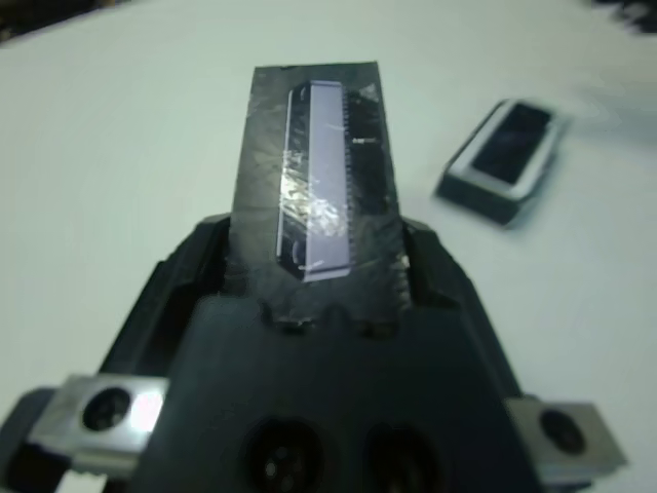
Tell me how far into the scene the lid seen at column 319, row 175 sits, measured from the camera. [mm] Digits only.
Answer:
104
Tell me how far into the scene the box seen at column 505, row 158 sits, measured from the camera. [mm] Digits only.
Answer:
184
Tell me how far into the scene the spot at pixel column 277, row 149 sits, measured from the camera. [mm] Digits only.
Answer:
110
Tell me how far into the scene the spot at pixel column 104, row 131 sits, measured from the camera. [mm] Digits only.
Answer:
240
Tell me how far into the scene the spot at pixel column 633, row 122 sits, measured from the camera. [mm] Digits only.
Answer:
254
